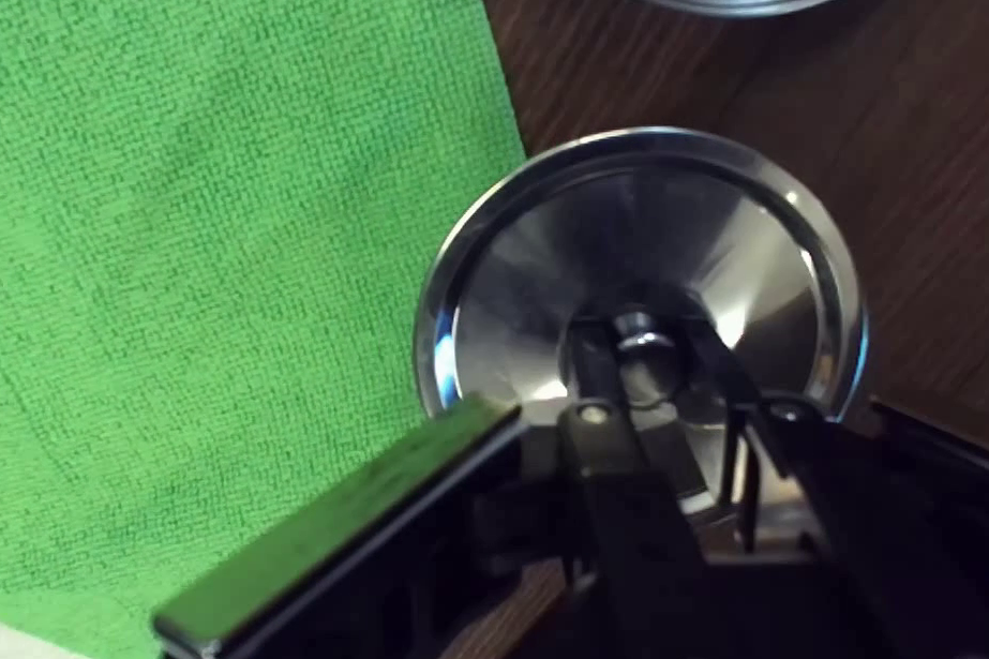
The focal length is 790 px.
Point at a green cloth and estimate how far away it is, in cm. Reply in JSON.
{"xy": [176, 131], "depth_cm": 18.8}
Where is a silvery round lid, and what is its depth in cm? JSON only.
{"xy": [657, 206], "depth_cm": 16.9}
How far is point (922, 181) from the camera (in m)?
0.19
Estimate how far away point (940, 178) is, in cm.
19.4
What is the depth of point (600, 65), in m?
0.18
